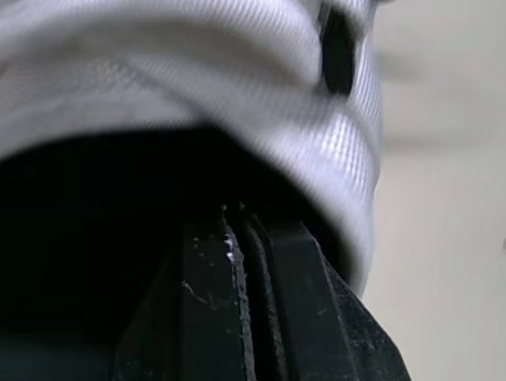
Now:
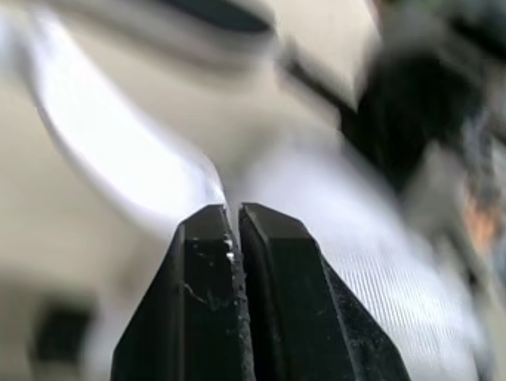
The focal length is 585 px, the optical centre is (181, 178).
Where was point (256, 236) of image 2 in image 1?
on the gripper
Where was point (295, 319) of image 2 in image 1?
on the gripper
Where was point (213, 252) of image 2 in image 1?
on the gripper
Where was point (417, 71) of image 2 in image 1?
out of view
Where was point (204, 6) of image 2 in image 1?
out of view
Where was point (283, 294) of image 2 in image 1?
on the gripper
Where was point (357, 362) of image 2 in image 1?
on the gripper
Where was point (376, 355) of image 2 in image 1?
on the gripper
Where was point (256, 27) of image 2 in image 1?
out of view
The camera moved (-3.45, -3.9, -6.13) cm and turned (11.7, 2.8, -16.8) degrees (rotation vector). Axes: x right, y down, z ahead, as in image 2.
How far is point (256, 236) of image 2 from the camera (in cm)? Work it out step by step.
Same point in image 1: it moves with the camera, so can't triangulate
Depth: about 7.8 cm
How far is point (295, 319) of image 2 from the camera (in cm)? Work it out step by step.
Same point in image 1: it moves with the camera, so can't triangulate
Depth: about 6.4 cm
